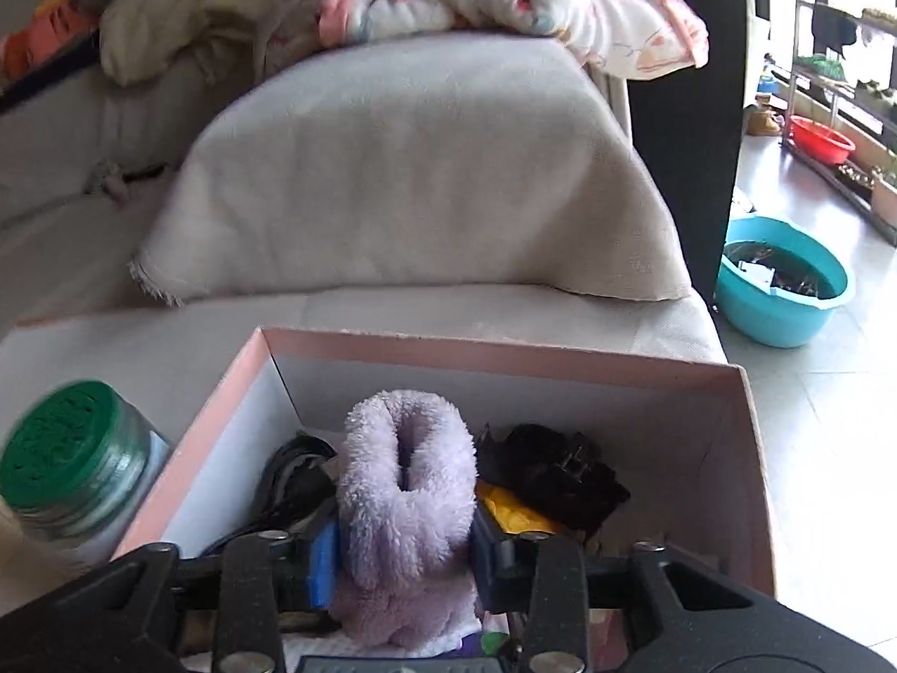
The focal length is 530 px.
how wide would u say the fluffy lilac sock is
Measure in millimetres.

About 30 mm

